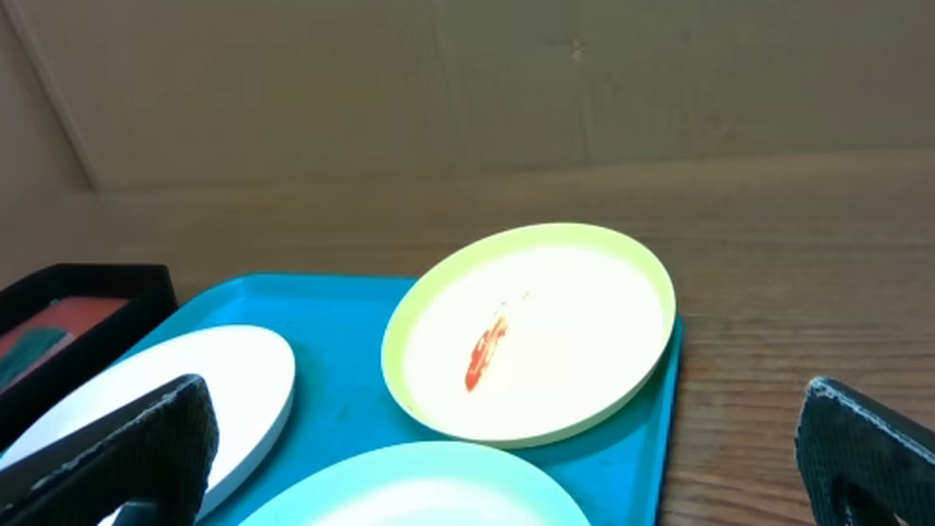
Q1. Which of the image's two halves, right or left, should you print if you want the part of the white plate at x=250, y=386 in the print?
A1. Left

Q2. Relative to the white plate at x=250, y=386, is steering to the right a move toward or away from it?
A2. Away from

